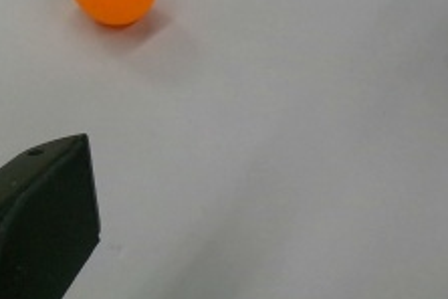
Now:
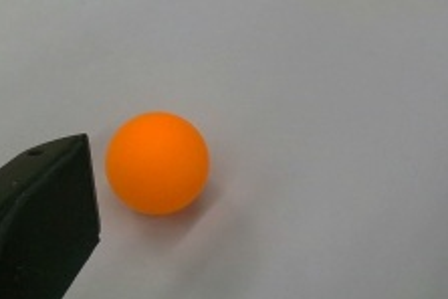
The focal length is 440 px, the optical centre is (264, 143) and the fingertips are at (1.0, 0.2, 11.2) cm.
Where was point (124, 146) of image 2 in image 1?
out of view
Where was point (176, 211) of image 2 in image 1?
[129, 22]
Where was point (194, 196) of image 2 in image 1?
[146, 10]
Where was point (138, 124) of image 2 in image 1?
out of view
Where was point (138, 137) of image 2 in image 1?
out of view
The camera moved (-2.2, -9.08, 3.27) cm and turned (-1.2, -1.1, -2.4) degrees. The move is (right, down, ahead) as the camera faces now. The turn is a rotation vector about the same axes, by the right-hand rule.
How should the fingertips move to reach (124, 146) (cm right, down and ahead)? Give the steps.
In image 1: out of view, so can't triangulate
Estimated depth ≈ 16.1 cm
Right of the camera = (x - centre x) × depth / focal length = (124 - 264) × 16.1 / 440 = -5.1 cm
Down from the camera = (y - centre y) × depth / focal length = (146 - 143) × 16.1 / 440 = 0.1 cm
From the fingertips = (right, down, depth) - fingertips = (-5.1, 0.1, 16.1) - (1.0, 0.2, 11.2) = (-6.1, -0.1, 4.9) cm
Would closing now pinch that exact spot? no
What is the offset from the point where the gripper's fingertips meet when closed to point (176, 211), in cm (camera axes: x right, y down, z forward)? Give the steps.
In image 1: (129, 22)
Lens distortion: small
With the camera's turn undone = (129, 22) rotated by (1.2, 1.1, 2.4) degrees = (143, 7)
Shift in y = 7 - 211 = -204 px
Pixels from centre = 7 - 143 = -136 px
Depth = (focal length × move down - pixels from centre × move ahead) / shift = (440 × (-9.08) - (-136) × 3.27) / (-204) = (-3995.2 - (-444.72)) / (-204) = -3550.48 / (-204) = 17.4 cm
Right of the camera = (x - centre x) × depth / focal length = (176 - 264) × 17.4 / 440 = -3.5 cm
Down from the camera = (y - centre y) × depth / focal length = (211 - 143) × 17.4 / 440 = 2.7 cm
From the fingertips = (right, down, depth) - fingertips = (-3.5, 2.7, 17.4) - (1.0, 0.2, 11.2) = (-4.5, 2.5, 6.2) cm
Would closing now pinch that exact spot? no
